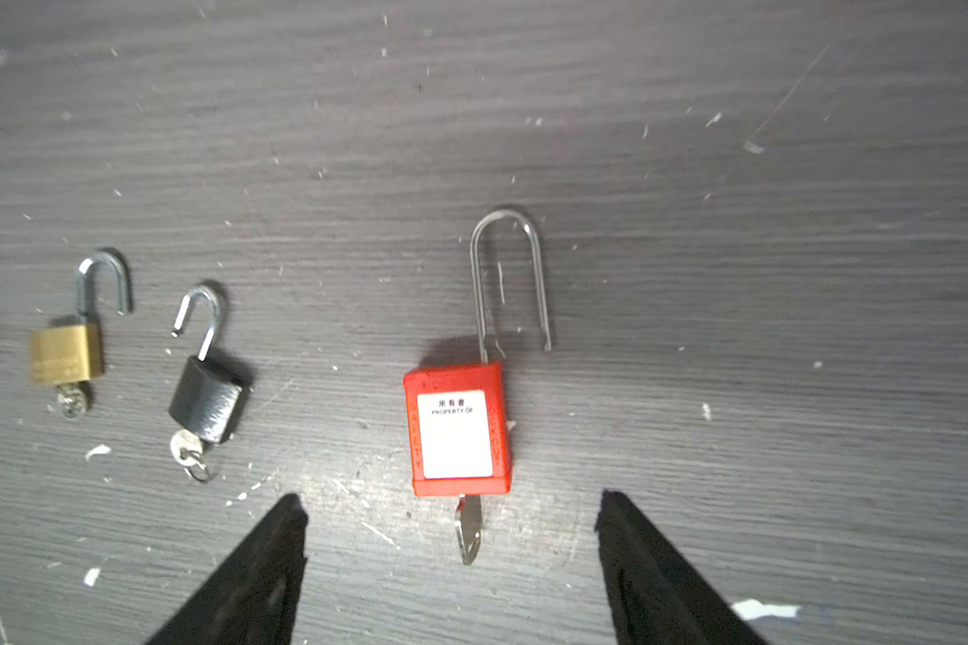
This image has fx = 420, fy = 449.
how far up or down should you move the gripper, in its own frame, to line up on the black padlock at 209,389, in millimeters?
down 43 mm
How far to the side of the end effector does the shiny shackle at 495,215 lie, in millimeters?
right 20 mm
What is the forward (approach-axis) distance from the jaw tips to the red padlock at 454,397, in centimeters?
around 7 cm
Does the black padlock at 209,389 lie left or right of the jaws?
left
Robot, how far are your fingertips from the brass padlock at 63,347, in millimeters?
around 233 mm
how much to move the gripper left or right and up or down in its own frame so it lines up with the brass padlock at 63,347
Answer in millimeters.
left 198 mm, then down 40 mm
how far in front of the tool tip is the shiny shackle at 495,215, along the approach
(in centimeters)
around 11 cm
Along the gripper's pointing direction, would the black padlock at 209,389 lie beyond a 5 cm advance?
yes
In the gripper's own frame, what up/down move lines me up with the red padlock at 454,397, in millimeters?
down 26 mm
